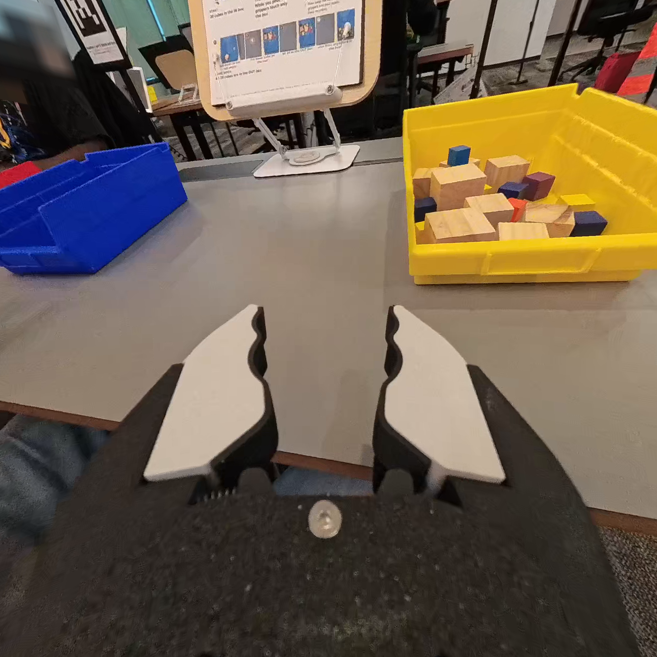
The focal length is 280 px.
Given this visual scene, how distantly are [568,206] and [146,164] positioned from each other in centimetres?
61.0

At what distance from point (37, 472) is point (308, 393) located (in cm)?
36.4

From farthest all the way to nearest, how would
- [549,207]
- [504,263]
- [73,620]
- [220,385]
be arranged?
1. [549,207]
2. [504,263]
3. [220,385]
4. [73,620]

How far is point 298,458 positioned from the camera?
0.193 metres

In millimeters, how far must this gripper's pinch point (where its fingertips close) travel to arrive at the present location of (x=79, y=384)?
277

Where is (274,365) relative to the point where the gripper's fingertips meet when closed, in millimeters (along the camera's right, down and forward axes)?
(-47, 43, 102)

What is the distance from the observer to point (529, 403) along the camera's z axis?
188 mm

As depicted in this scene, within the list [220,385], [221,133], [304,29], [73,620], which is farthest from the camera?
[221,133]

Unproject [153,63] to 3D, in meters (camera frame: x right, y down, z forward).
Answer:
(-1.414, -2.139, 2.222)

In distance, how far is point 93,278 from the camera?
1.343 feet

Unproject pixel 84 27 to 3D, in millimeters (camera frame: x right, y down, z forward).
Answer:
(-802, -990, 907)

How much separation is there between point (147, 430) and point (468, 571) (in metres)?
0.072

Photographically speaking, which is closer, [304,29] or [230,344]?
[230,344]

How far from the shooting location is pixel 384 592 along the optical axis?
4.1cm

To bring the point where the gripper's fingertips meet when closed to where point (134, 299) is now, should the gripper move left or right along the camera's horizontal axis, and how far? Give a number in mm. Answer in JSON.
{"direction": "left", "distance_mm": 248}

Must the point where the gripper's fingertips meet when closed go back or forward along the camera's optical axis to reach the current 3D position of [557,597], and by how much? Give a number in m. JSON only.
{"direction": "back", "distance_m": 0.102}

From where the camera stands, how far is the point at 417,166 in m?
0.438

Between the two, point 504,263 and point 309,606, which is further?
point 504,263

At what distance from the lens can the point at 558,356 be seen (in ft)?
0.683

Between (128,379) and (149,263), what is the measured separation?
0.228 metres

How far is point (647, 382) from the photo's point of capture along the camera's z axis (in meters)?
0.185

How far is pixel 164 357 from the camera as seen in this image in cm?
27.3

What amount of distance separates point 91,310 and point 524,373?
0.474m

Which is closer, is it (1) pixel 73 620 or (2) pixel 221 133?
(1) pixel 73 620

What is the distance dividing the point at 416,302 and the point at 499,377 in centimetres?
10.0

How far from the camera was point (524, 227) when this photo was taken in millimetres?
258

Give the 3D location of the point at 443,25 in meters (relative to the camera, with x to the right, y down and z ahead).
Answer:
(1.348, -3.534, 3.218)
